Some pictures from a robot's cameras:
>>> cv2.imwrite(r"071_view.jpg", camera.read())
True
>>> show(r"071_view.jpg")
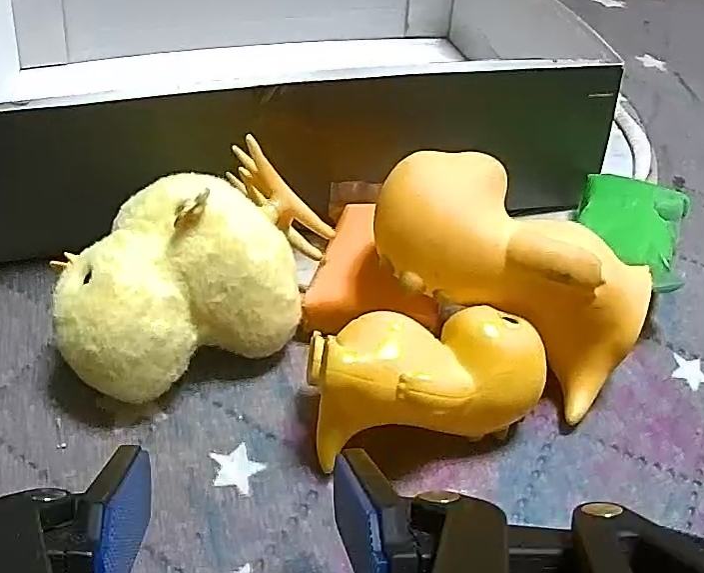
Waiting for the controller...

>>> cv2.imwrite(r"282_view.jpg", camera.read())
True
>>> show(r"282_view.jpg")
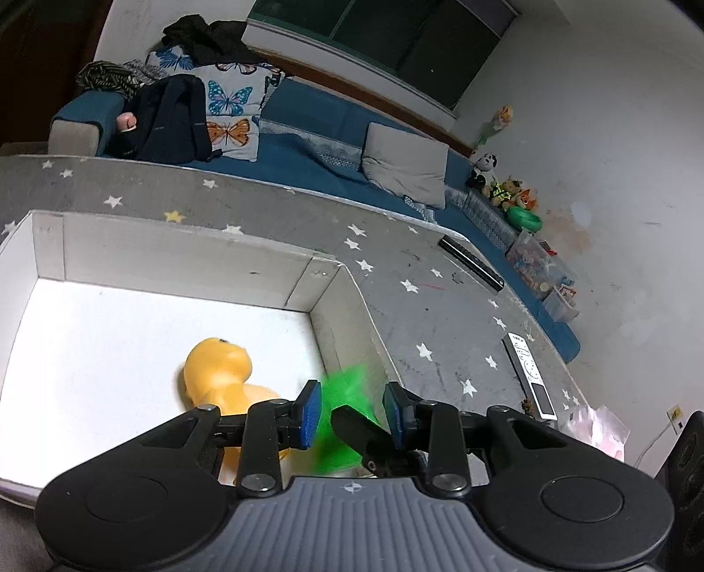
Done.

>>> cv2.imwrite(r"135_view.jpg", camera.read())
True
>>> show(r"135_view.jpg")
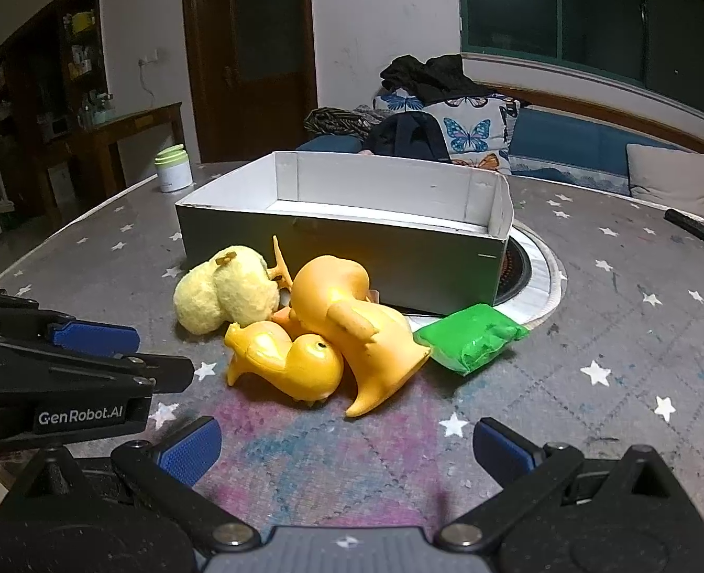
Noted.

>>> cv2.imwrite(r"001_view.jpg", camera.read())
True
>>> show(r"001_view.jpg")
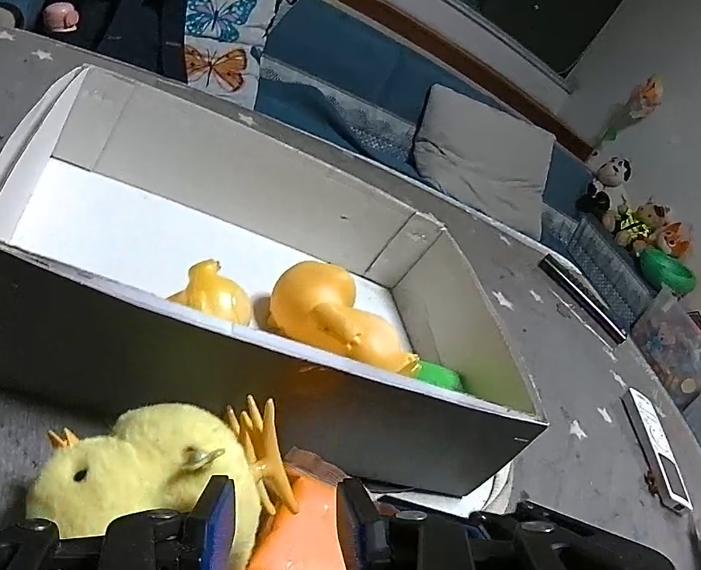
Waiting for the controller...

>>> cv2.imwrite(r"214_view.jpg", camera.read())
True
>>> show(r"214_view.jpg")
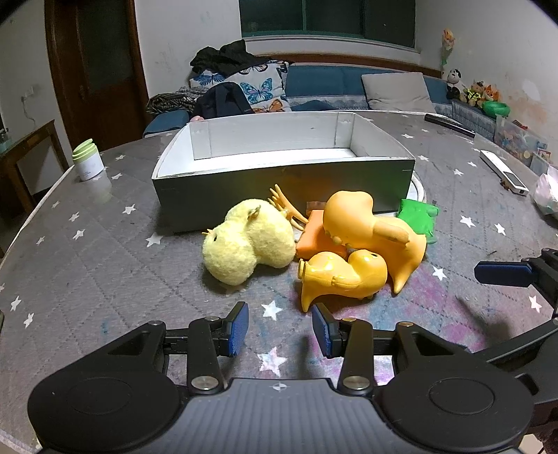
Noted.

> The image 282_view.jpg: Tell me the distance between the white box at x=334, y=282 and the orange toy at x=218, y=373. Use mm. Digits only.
143
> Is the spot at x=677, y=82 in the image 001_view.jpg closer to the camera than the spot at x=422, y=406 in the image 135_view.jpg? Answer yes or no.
no
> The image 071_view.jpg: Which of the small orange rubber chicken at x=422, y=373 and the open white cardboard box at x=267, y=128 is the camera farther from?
open white cardboard box
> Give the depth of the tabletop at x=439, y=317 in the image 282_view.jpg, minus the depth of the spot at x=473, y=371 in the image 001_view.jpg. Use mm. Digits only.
89
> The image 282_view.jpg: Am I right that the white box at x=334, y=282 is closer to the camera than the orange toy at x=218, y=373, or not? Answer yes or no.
no
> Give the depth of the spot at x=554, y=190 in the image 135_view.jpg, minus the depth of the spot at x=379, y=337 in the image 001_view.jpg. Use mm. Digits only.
286
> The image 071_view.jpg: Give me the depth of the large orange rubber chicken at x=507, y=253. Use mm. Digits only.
214
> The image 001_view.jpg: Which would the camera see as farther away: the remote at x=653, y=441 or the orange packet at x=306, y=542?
remote
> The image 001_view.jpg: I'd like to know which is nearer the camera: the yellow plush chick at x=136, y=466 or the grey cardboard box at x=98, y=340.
yellow plush chick
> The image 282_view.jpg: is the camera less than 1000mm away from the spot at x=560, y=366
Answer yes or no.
yes
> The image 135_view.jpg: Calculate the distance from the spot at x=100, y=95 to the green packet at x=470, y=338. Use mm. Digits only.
3051
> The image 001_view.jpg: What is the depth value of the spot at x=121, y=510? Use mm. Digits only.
145
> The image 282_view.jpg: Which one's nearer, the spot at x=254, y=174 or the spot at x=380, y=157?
spot at x=254, y=174
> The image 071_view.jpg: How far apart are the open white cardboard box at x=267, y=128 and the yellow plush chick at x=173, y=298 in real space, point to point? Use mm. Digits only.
79
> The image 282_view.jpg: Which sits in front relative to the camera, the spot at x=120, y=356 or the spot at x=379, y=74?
spot at x=120, y=356
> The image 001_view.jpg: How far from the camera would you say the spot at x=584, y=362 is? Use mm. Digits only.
601
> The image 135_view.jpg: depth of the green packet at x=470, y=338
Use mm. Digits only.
224
